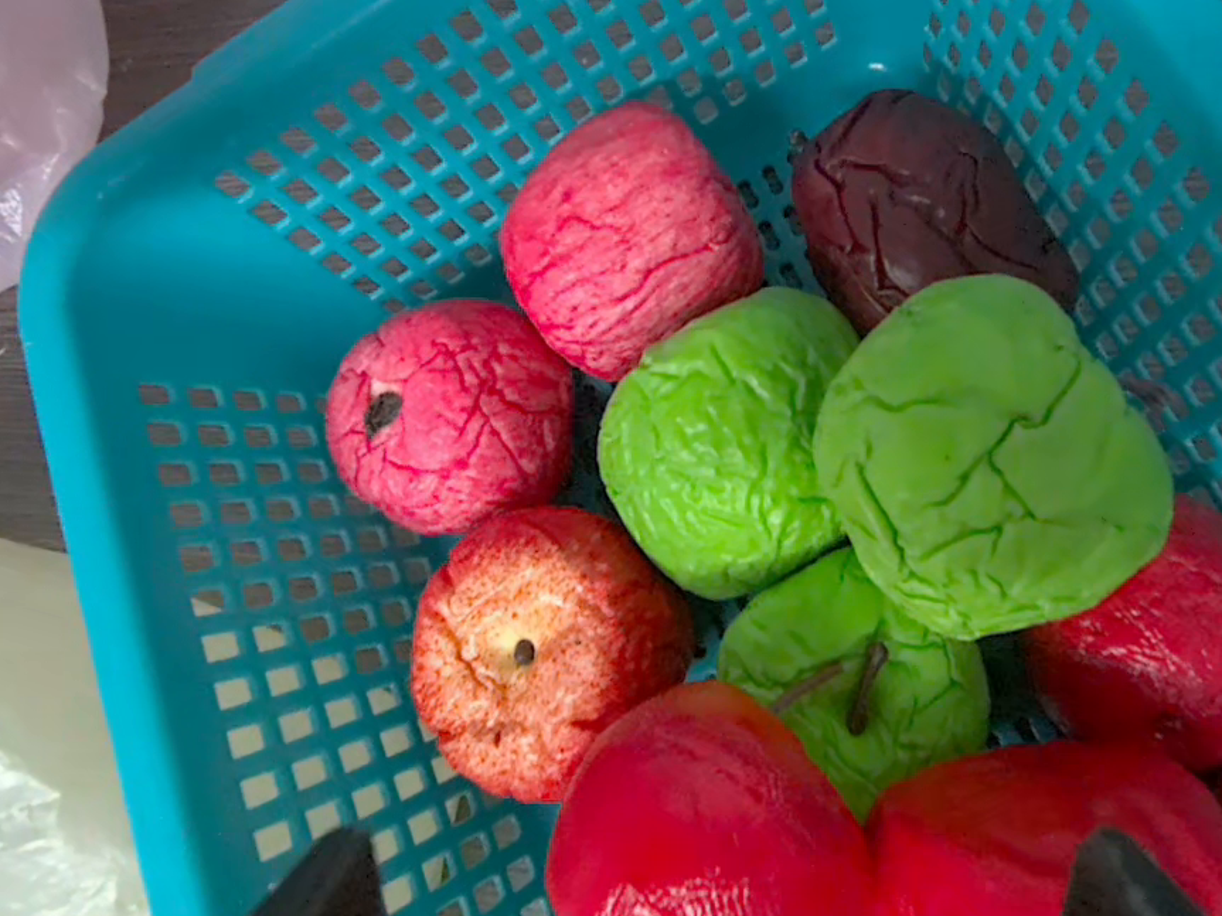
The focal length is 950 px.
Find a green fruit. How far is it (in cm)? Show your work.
Pixel: (707, 432)
Edge pixels: (687, 326), (805, 561)
Span in pixels = sqrt((805 - 687)**2 + (561 - 326)**2) = 263 px
Physical span ~ 5.9 cm
Depth = focal length * physical span / span in pixels = 950 * 5.9 / 263 = 21.3 cm
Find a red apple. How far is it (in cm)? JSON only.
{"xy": [555, 632], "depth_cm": 22.8}
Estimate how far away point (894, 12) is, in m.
0.273
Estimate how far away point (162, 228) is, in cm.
23.8
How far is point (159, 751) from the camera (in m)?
0.198
